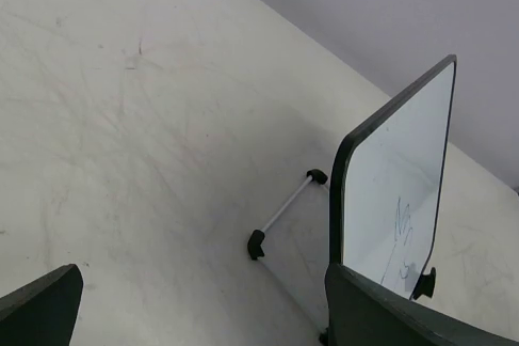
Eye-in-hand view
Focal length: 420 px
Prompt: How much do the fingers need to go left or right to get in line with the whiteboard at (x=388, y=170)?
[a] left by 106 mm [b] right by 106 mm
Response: [b] right by 106 mm

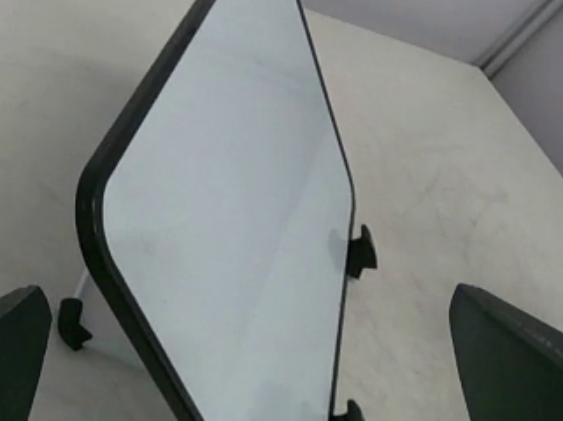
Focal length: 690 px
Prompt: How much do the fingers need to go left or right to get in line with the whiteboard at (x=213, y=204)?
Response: Left by 13 mm

